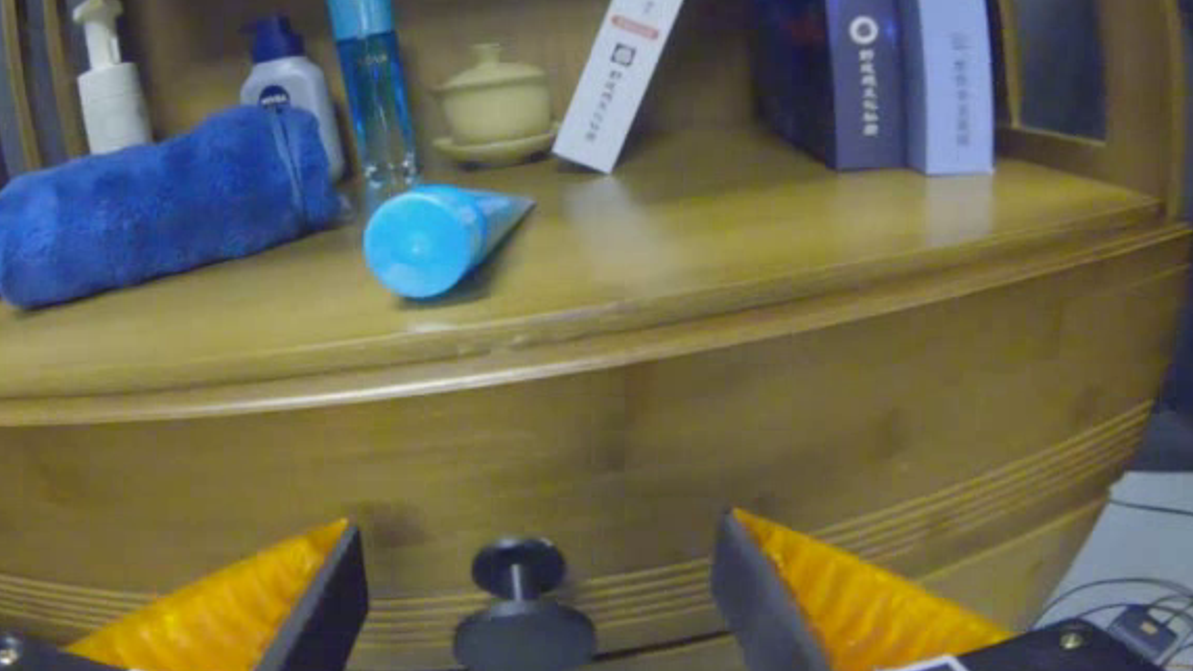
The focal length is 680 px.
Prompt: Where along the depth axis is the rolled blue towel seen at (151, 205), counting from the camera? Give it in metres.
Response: approximately 0.251 metres

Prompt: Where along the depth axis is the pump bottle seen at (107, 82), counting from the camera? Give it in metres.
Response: approximately 0.372 metres

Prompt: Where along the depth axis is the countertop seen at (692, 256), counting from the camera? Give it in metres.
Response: approximately 0.206 metres

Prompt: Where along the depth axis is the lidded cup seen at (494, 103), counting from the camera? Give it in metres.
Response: approximately 0.390 metres

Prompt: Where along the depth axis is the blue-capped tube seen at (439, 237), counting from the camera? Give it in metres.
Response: approximately 0.183 metres

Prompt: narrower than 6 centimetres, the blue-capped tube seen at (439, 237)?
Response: yes

